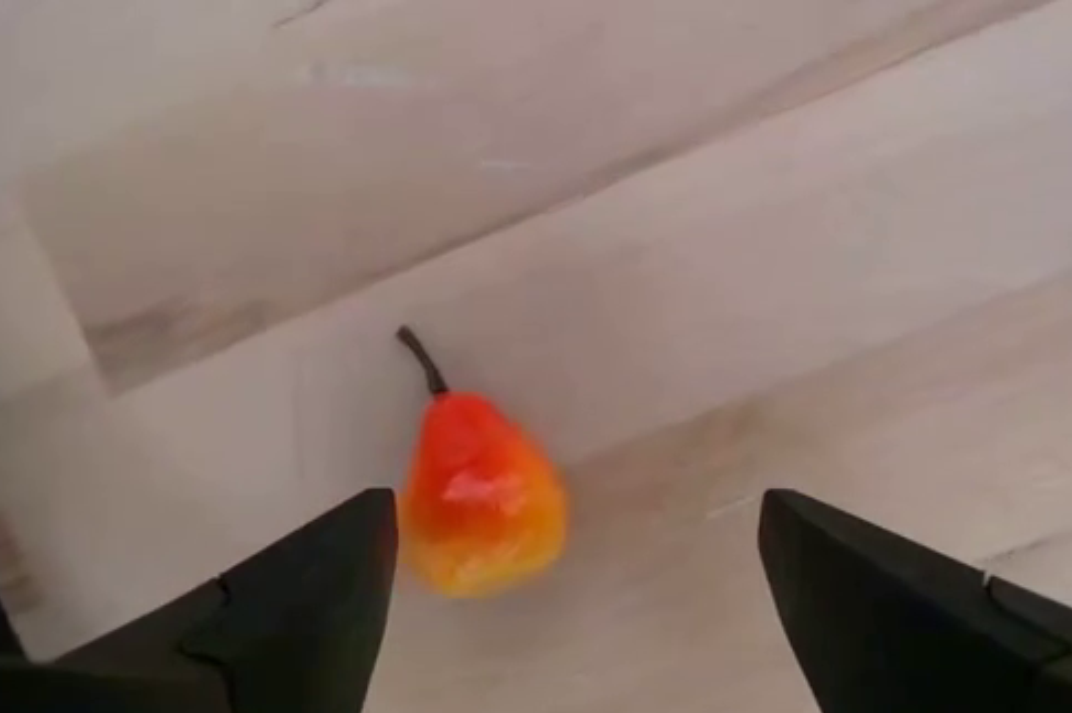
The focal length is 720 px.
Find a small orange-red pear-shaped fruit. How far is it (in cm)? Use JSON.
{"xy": [478, 496], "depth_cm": 11.8}
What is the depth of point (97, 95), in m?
0.136
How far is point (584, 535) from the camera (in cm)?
14.6
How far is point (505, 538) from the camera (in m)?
0.119
